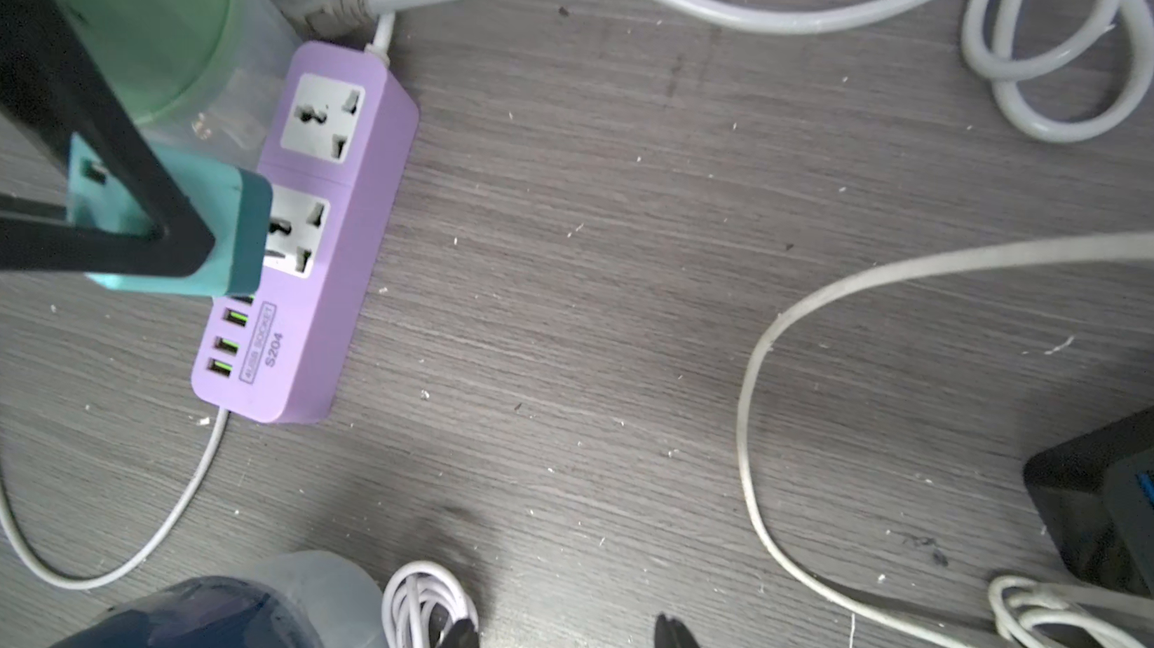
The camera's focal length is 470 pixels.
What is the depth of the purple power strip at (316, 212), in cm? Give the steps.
Physical size ≈ 15.7 cm
Edges: (251, 418), (367, 53)
Size in pixels = sqrt((367 - 251)^2 + (418 - 53)^2) = 383 px
Distance from the camera = focal length * physical size / size in pixels = 470 * 15.7 / 383 = 19.3 cm
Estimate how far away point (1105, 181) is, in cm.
18.8
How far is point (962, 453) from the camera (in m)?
0.188
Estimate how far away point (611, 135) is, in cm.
22.1
